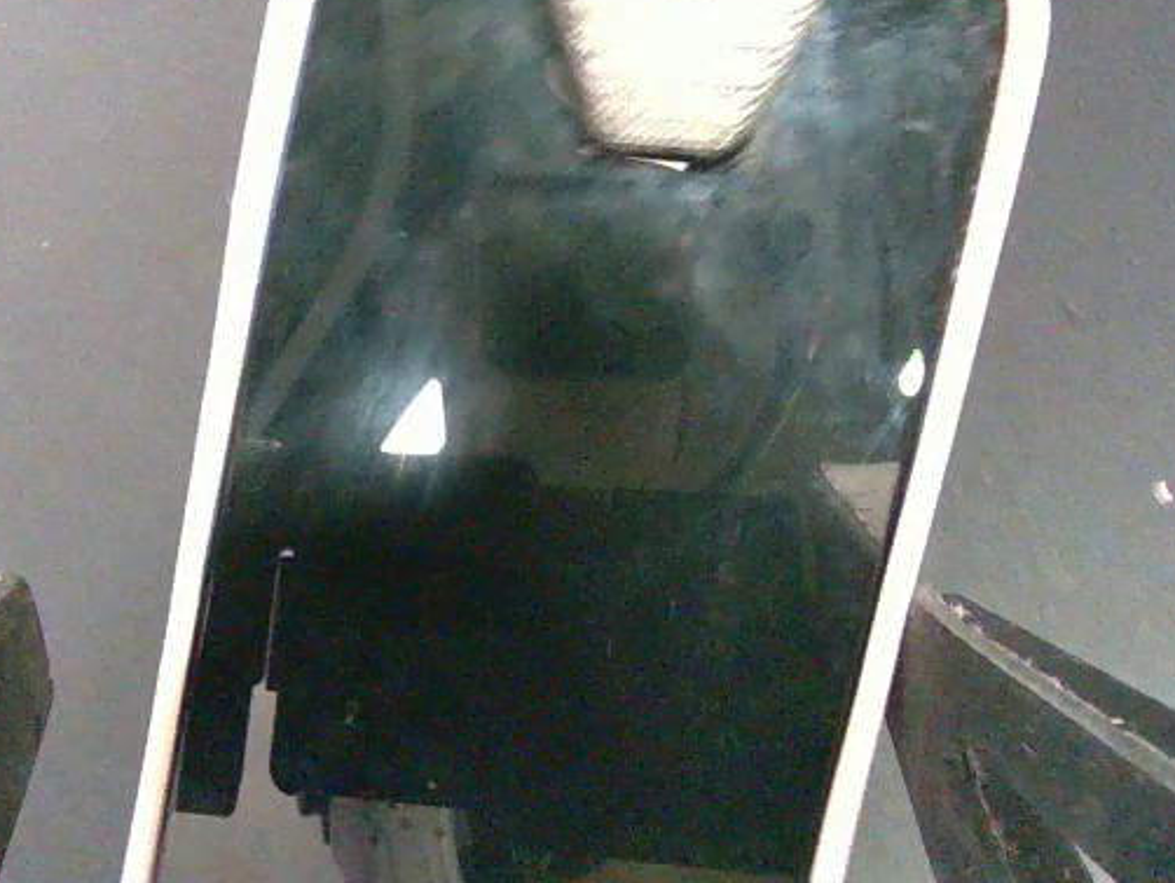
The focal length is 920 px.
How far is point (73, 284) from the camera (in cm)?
36.8
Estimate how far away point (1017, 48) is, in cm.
8.9
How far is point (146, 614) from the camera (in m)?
0.279
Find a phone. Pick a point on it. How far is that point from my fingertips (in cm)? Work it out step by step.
Where the fingertips would meet: at (464, 645), depth ≈ 9.6 cm
Phone: at (375, 647), depth ≈ 11.5 cm
Forward = object depth - fingertip depth = 11.5 - 9.6 = 1.9 cm
Right of the fingertips ≈ -1.1 cm
Down from the fingertips ≈ 0.7 cm
Total distance = √(forward² + right² + down²) = √(1.9² + (-1.1)² + 0.7²) = 2.3 cm
